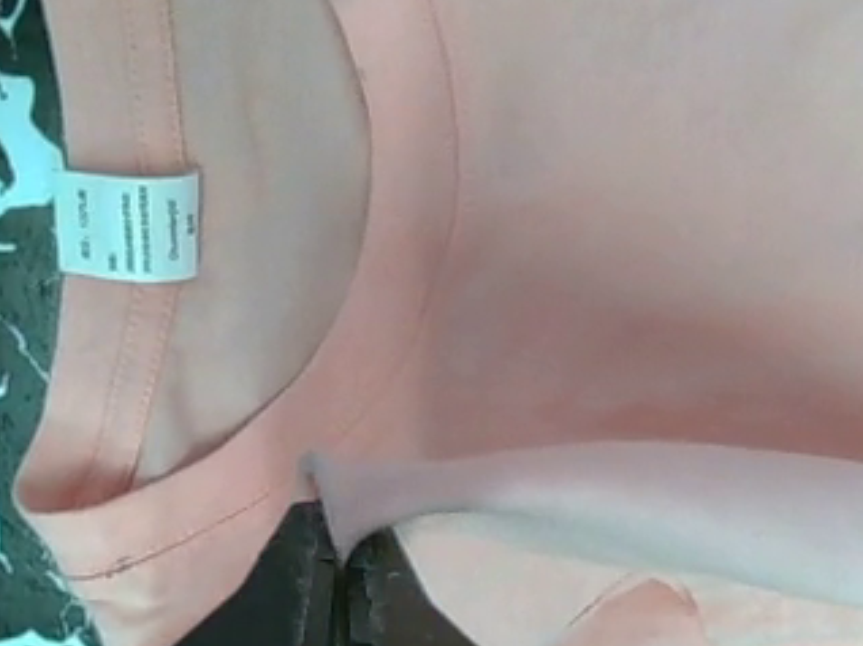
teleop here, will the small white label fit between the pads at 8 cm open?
Yes.
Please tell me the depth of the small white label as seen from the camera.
About 24.6 cm.
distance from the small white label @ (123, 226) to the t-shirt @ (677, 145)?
About 13.0 cm.
